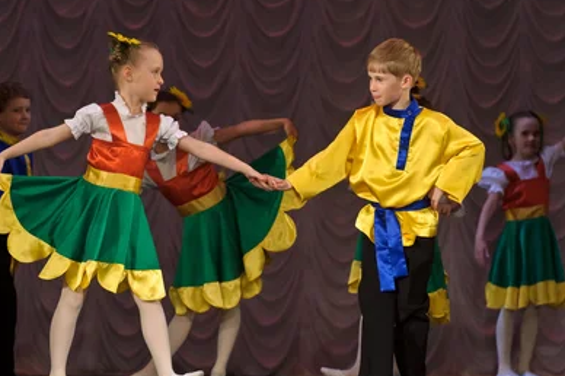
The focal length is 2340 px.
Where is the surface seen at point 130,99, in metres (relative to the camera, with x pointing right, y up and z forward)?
(-0.61, 0.35, 9.30)

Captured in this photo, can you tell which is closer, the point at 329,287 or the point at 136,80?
the point at 136,80

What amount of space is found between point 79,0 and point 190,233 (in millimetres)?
3798

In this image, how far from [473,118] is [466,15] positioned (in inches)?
25.0

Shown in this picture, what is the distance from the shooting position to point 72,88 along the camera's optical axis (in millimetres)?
14029

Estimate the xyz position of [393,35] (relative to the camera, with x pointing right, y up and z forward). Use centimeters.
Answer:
(67, 92, 1413)

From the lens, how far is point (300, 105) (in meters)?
14.0

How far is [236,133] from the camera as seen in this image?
35.8 feet

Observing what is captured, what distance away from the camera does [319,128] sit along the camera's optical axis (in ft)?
46.1

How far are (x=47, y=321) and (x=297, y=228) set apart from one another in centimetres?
158

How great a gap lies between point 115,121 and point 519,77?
540 centimetres

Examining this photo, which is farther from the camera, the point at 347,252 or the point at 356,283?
the point at 347,252

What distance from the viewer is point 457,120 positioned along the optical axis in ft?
46.2

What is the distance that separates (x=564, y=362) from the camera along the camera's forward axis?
1390cm

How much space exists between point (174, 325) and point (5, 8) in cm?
389

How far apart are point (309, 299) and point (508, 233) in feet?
4.99

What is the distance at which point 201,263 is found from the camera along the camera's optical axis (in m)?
10.5

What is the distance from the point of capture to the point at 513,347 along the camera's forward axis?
1386 centimetres

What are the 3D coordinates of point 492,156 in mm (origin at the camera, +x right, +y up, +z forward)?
(1269, 189, 14122)

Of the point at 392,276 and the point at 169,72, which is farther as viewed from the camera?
the point at 169,72

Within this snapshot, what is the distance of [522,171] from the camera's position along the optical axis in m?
12.9
